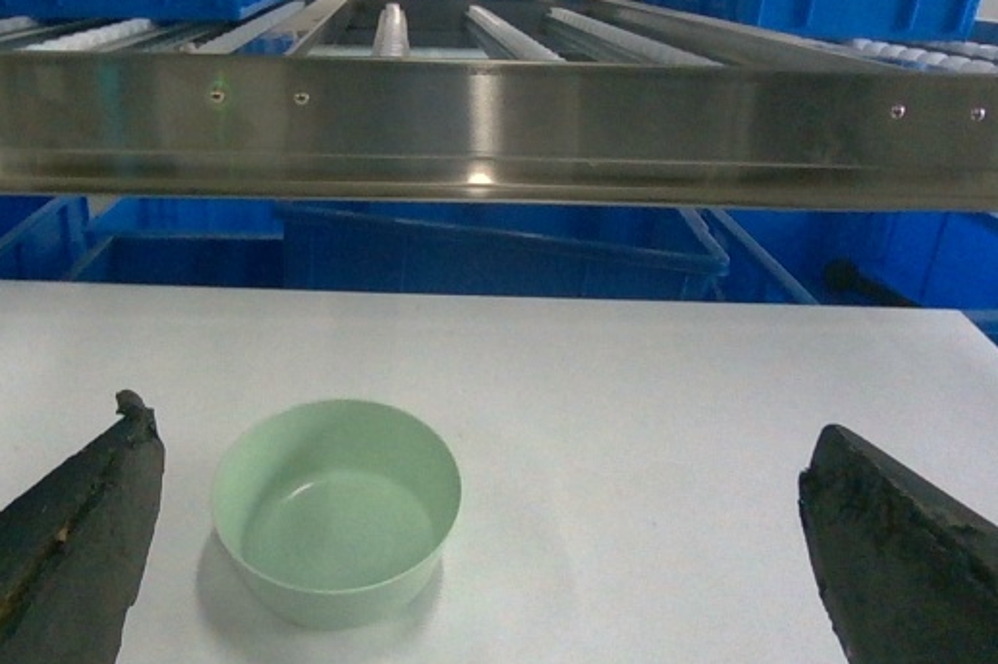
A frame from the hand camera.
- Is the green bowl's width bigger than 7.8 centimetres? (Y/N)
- Y
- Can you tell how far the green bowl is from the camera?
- 41.1 centimetres
